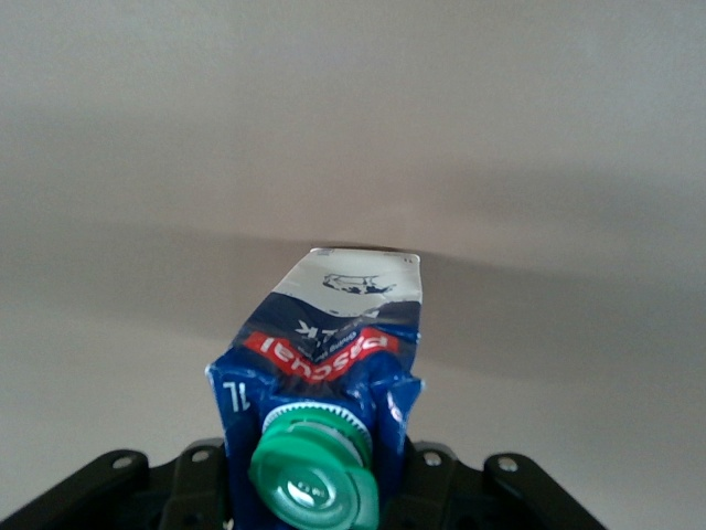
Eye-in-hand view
Prompt: Could you check if the spot at [118, 221] is closer to the camera than 19 cm? Return a boolean.
Response: false

Prompt: the spot at [352, 512] vs the spot at [621, 509], which is further away
Response: the spot at [621, 509]

Prompt: Between the spot at [166, 413] and the spot at [621, 509], how far is it?
Response: 42.8 cm

